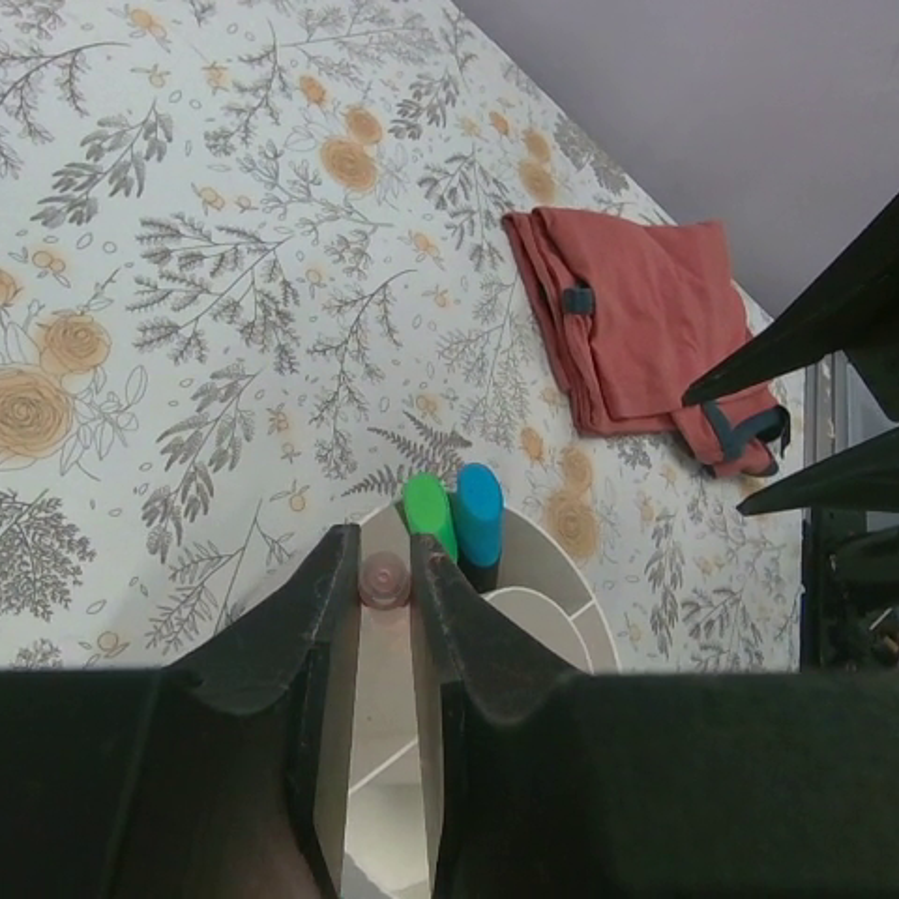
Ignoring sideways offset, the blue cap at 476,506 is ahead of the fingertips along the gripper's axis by 3 in.
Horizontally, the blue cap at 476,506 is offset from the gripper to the right.
